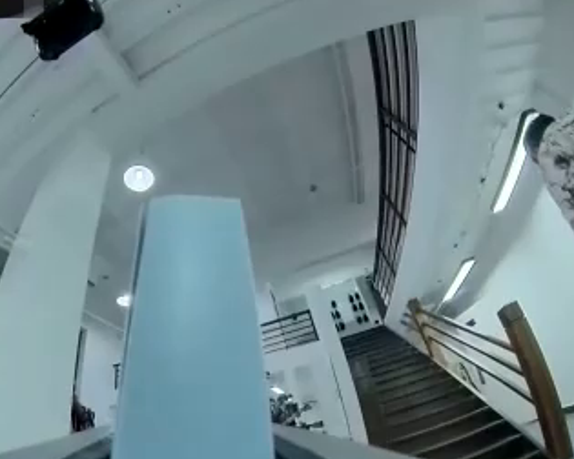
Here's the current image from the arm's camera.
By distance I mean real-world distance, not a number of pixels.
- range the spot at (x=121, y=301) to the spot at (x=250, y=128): 6.11 m
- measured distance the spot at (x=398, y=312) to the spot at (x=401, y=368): 1.33 m
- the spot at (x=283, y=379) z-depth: 5.74 m
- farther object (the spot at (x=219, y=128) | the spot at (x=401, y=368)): The spot at (x=219, y=128)
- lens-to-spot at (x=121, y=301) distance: 7.02 m
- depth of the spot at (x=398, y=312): 4.97 m
